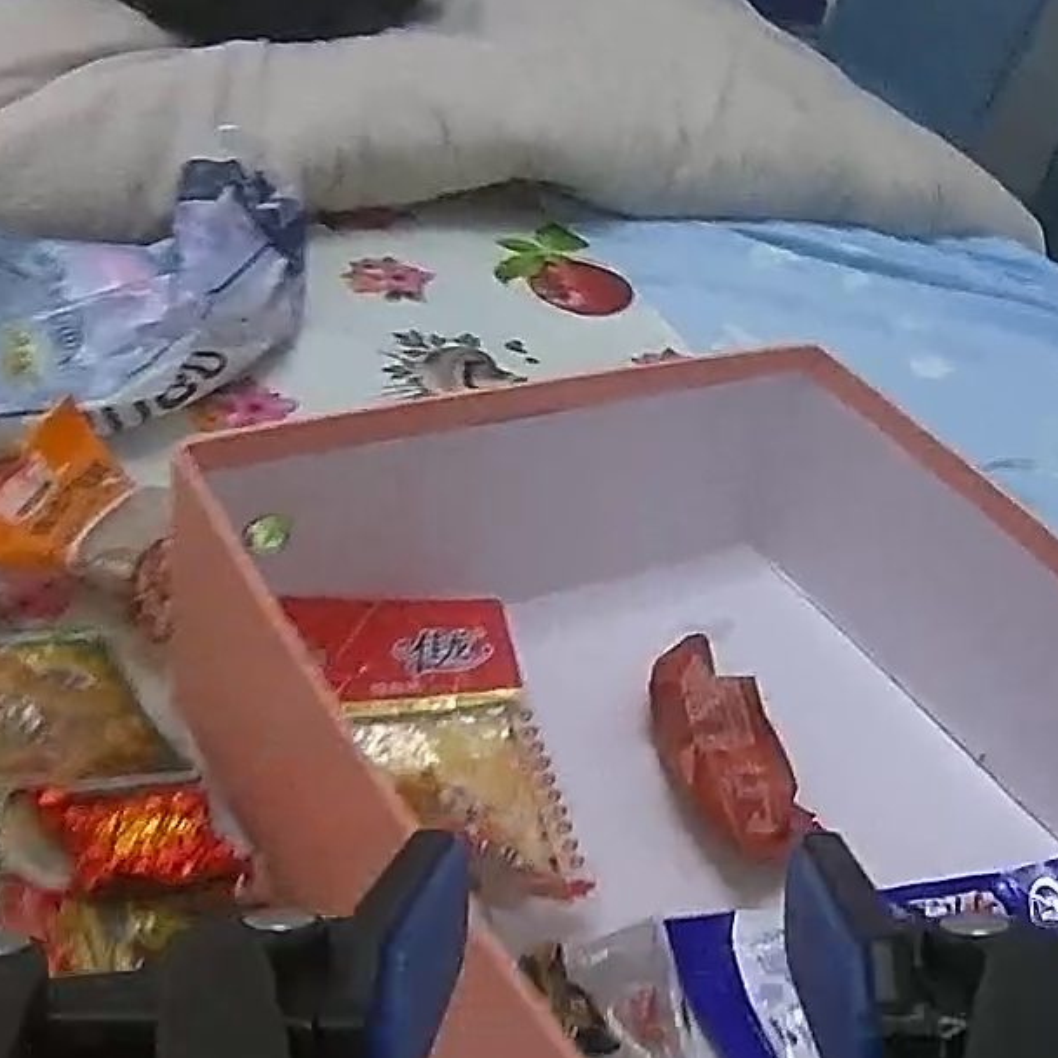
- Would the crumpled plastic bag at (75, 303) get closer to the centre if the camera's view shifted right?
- No
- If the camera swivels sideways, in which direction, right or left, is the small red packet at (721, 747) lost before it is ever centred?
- Left
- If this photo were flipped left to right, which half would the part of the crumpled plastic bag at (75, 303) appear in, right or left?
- Right
